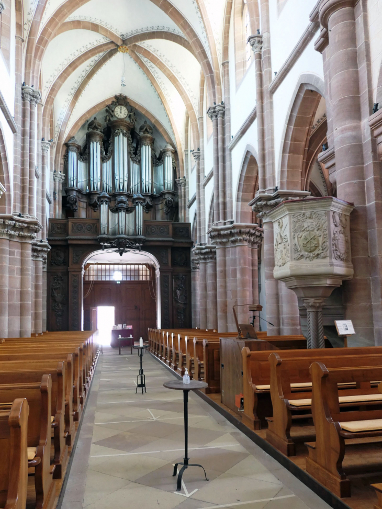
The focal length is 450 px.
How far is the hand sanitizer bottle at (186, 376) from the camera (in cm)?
440.2
